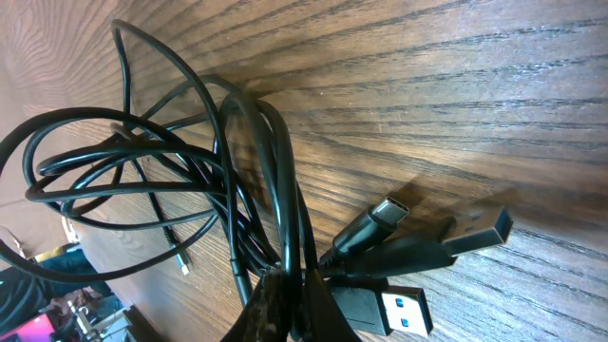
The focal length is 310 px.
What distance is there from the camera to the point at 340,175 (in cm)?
12.3

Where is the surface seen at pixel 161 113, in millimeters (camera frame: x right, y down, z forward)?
(-97, -39, 214)

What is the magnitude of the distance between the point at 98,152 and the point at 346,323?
4.56 inches

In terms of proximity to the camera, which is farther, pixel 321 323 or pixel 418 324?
pixel 418 324

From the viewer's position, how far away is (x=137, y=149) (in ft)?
0.429

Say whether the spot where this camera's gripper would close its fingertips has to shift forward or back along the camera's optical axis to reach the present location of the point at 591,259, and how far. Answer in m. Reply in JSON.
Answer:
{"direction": "back", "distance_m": 0.019}

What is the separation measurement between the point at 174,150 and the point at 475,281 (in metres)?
0.128

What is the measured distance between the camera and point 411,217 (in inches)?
4.22

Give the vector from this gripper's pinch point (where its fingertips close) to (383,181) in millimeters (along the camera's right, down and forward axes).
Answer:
(30, -30, 16)

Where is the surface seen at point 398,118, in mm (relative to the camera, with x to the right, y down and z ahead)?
(31, -16, 98)

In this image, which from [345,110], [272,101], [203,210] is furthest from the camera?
[203,210]

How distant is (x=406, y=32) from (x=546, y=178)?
0.053 meters

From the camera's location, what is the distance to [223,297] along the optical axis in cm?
25.1

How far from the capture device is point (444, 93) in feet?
0.284

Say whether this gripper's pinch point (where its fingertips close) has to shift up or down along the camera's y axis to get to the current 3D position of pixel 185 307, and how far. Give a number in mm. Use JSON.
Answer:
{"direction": "down", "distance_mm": 116}

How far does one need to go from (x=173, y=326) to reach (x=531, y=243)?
438 mm

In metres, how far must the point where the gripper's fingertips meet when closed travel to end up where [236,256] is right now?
0.063

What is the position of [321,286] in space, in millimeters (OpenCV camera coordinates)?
(5, 29, 77)

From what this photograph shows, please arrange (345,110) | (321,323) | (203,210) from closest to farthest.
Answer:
(321,323)
(345,110)
(203,210)

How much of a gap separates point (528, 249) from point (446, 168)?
0.101 feet

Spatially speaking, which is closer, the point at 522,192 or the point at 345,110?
the point at 522,192

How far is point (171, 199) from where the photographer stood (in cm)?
25.8

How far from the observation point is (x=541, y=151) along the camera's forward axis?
76 mm

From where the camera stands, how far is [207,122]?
176 mm

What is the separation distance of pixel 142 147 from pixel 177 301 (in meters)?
0.284

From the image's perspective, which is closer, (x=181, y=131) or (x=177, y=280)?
(x=181, y=131)

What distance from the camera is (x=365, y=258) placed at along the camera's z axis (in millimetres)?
96
